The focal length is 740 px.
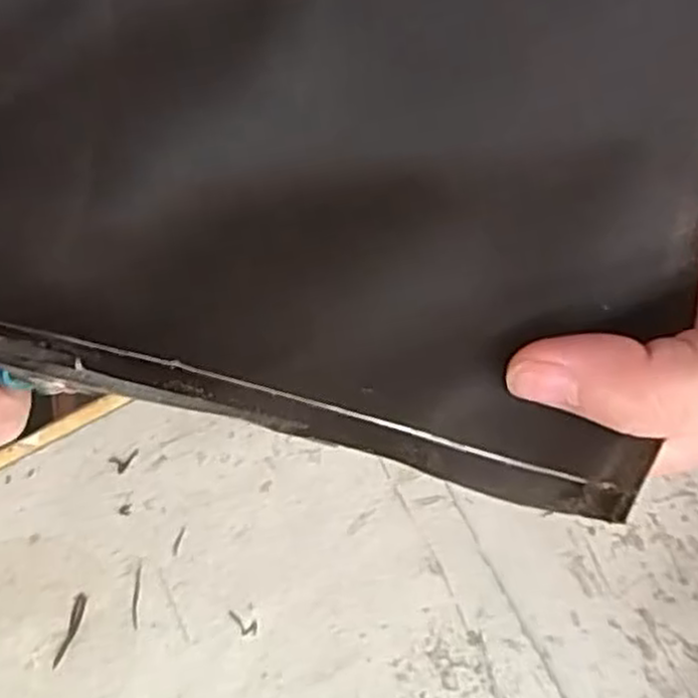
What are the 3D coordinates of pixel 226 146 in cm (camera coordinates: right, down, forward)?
(-3.2, -5.4, 18.2)

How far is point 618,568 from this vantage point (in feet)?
0.945

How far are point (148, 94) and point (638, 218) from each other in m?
0.127

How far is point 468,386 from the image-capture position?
175 mm

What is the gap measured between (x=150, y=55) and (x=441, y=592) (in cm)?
20.8

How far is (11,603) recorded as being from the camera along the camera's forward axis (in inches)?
10.69

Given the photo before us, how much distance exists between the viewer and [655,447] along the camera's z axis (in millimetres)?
173

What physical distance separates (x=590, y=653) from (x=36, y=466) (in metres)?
0.209

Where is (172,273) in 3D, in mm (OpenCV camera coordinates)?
(-44, -21, 181)

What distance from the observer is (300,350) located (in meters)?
0.173

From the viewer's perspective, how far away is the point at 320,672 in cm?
27.8

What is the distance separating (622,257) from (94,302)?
0.130 meters

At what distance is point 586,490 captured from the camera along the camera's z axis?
17.1 centimetres

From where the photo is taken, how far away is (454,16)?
0.547 ft

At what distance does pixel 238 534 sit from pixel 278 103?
0.165m

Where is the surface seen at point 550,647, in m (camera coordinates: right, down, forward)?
(0.069, 0.098, 0.284)

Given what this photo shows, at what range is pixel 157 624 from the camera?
275 mm

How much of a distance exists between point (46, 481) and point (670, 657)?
0.230 meters
